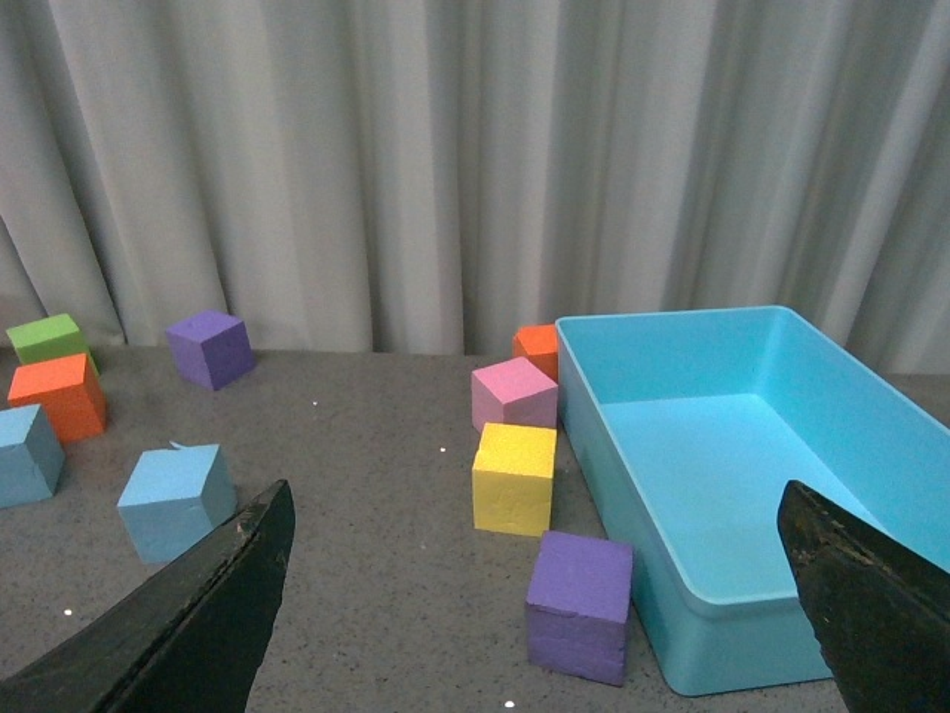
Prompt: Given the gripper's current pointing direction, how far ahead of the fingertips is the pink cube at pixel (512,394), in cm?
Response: about 35 cm

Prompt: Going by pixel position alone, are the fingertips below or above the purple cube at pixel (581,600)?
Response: above

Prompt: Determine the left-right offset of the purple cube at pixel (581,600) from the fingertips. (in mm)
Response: right 51 mm

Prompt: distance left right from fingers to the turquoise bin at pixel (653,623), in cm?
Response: right 10 cm

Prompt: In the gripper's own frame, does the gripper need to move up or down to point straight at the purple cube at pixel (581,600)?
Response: down

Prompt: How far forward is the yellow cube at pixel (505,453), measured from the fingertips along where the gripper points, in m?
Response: about 0.27 m

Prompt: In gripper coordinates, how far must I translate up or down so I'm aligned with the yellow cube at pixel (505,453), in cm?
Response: down 21 cm

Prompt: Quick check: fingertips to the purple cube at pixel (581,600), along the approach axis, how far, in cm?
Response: about 14 cm

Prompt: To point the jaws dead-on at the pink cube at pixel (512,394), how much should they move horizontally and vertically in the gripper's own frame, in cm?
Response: right 2 cm and down 21 cm

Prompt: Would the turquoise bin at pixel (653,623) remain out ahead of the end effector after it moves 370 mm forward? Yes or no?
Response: no

